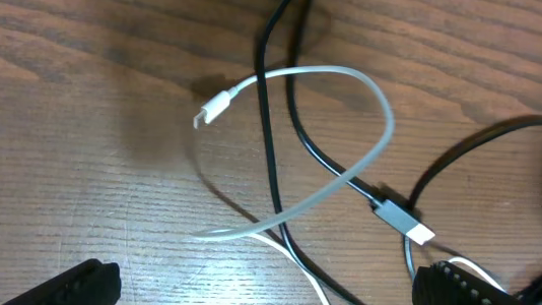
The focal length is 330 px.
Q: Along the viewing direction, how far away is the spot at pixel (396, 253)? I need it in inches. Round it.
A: The camera is 8 in from the spot at pixel (396, 253).
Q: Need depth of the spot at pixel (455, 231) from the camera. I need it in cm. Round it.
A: 22 cm, roughly.
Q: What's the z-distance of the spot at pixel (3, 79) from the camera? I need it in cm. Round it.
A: Roughly 16 cm.
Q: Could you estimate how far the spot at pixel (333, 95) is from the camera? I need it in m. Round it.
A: The spot at pixel (333, 95) sits about 0.19 m away.
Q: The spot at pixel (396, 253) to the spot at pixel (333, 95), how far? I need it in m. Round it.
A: About 0.11 m.
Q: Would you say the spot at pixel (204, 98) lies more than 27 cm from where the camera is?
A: no
